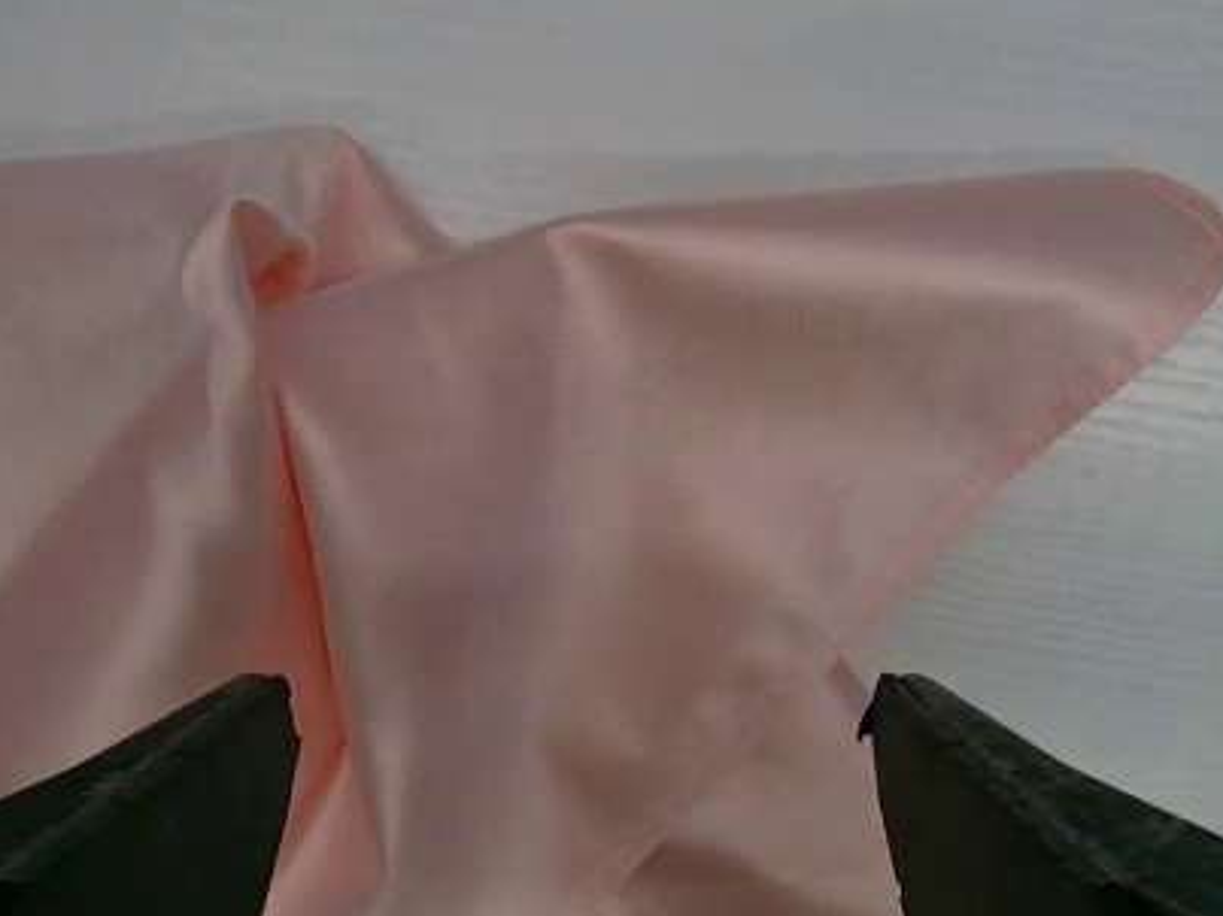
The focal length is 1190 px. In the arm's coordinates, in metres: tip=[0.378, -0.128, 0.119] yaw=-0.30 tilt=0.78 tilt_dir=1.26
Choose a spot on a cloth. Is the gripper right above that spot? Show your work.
Cloth: at (34, 447)
Spot straight below the gripper: (598, 586)
Offset right in the image ~ -0.099 m
Offset up in the image ~ 0.032 m
Image right, in the arm's axes = (cos(yaw), sin(yaw)) = (cos(-0.30), sin(-0.30)) = (0.955, -0.296)
Image up, in the arm's axes = (-sin(yaw), cos(yaw)) = (0.296, 0.955)
Move = offset right * image right + offset up * image up = -0.099 * (0.955, -0.296) + 0.032 * (0.296, 0.955) = (-0.085, 0.060) m
Target = tip + move = (0.378, -0.128) + (-0.085, 0.060) = (0.293, -0.068) m
Length of the move = sqrt((-0.085)**2 + 0.060**2) = 0.104 m
Lined up (within 0.02 m)? 0.104 >= 0.02, so no
